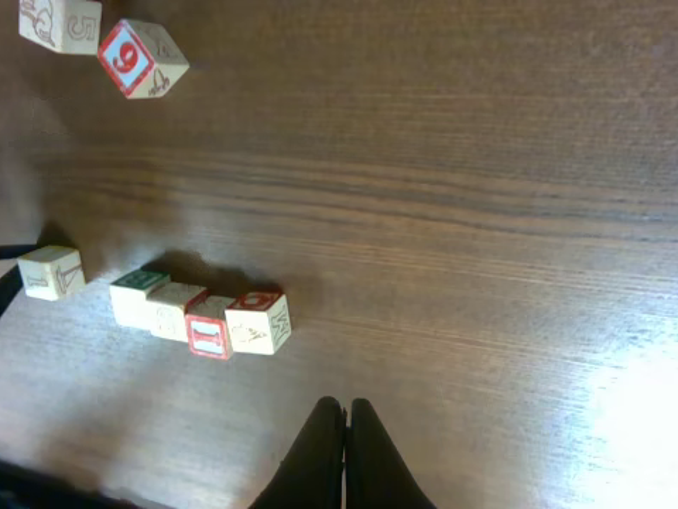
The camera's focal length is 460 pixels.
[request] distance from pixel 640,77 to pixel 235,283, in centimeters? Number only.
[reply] 26
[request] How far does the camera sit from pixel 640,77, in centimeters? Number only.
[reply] 20
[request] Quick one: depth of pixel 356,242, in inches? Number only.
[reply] 11
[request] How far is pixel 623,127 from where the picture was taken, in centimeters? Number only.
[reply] 21
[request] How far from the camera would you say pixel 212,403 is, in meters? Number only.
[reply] 0.36
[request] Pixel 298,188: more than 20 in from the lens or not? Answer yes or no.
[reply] no
